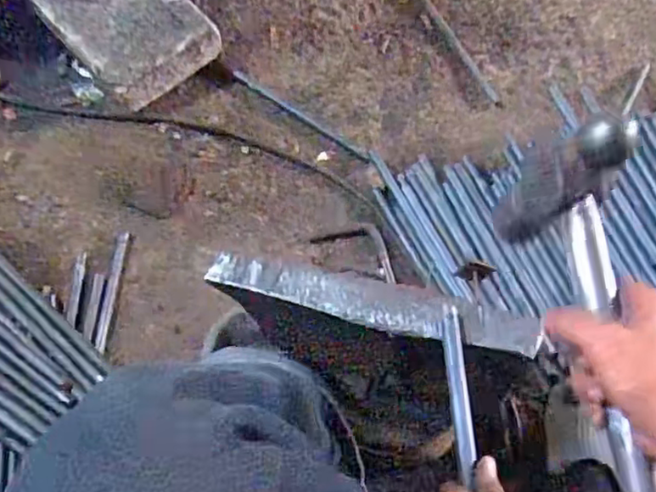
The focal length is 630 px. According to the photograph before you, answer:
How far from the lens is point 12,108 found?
3.609 ft

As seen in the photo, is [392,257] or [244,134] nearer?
[392,257]

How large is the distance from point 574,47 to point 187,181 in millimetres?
782

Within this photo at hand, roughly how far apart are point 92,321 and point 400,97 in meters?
0.642

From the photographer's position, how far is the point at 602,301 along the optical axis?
0.395 m

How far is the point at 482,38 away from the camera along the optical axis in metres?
1.210

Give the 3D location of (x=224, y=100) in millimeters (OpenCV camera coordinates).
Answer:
(-179, -253, 1105)

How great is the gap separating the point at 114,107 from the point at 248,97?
22.4 centimetres

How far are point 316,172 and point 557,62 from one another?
533 mm

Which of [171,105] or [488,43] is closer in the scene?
[171,105]

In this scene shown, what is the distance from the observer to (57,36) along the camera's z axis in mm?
1080

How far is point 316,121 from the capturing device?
109.7cm

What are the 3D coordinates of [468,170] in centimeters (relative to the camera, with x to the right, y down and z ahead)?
(23.3, -12.6, 102.8)

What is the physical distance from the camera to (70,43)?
106.9cm

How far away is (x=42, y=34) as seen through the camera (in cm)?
111.4

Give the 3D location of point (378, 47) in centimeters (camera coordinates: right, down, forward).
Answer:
(9.8, -38.1, 119.8)

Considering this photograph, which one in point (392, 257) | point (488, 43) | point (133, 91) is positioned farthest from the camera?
point (488, 43)

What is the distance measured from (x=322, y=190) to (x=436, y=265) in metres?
0.227

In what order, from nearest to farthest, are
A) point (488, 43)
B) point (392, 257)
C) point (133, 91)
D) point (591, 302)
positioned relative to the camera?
point (591, 302) < point (392, 257) < point (133, 91) < point (488, 43)

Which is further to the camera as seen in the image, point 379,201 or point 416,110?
point 416,110

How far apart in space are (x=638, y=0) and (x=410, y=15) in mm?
493

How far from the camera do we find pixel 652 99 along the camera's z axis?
1.143 m

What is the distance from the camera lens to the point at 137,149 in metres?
1.050
